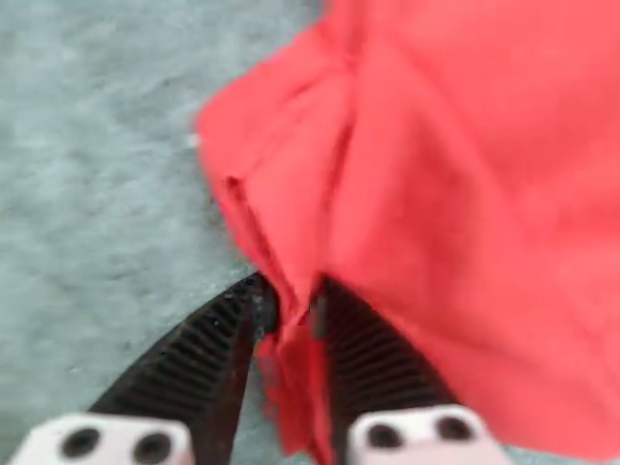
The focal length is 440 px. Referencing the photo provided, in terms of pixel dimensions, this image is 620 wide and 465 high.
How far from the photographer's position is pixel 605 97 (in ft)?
0.361

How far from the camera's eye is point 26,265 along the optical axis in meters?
0.110

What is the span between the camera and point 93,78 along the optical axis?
9.6 centimetres

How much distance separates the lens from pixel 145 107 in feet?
0.328

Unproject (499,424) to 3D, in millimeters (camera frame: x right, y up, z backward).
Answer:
(63, -64, -143)

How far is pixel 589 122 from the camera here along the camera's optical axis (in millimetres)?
113

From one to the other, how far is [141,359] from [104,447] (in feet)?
0.081

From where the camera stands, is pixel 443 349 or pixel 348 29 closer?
pixel 348 29

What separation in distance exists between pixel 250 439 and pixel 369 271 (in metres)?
0.071

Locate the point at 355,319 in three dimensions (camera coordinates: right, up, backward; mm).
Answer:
(13, -23, -109)

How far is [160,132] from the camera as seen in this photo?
103mm

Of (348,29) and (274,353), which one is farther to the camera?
(274,353)

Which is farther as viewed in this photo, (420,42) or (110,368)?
(110,368)

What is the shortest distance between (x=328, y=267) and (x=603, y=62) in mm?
85

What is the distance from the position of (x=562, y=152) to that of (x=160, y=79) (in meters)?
0.102

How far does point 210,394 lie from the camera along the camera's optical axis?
0.087 metres

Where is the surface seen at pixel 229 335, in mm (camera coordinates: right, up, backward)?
(-18, -25, -103)

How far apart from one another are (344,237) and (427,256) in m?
0.025

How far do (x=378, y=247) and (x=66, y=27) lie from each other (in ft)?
0.294

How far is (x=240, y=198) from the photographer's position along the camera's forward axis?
0.108 meters

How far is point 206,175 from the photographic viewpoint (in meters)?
0.108
